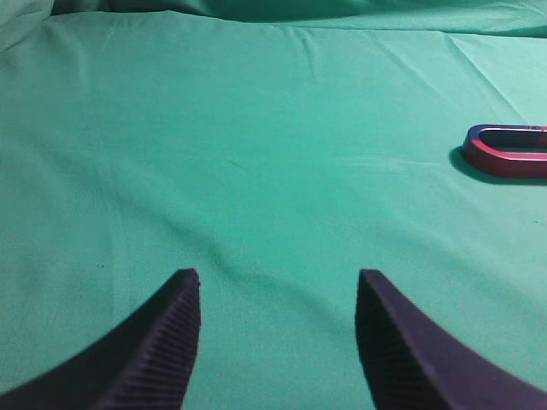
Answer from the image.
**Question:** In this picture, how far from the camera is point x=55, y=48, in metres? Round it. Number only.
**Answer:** 0.48

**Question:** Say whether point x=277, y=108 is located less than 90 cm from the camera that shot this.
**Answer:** Yes.

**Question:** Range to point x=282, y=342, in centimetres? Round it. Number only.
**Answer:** 22

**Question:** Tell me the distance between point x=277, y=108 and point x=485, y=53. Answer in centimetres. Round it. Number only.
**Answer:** 30

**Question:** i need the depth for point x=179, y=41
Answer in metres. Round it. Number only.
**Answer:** 0.51

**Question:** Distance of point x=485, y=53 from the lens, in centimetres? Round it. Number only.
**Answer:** 53

